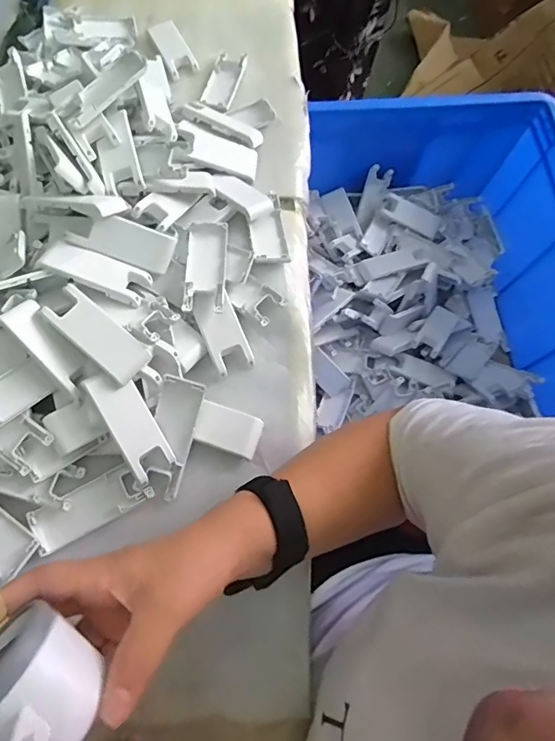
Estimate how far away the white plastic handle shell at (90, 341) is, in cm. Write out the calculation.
Opposite edges: (64, 288), (148, 363)
Physical span ≈ 9.9 cm
Apparent span = √((148 - 64)² + (363 - 288)²) = 113 px
Focal length ≈ 490 px
Depth = focal length × physical span / apparent span = 490 × 9.9 / 113 = 42.9 cm
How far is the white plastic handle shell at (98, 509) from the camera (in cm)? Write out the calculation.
Opposite edges: (38, 544), (150, 485)
Physical span ≈ 11.1 cm
Apparent span = √((150 - 38)² + (544 - 485)²) = 127 px
Depth = focal length × physical span / apparent span = 490 × 11.1 / 127 = 42.8 cm
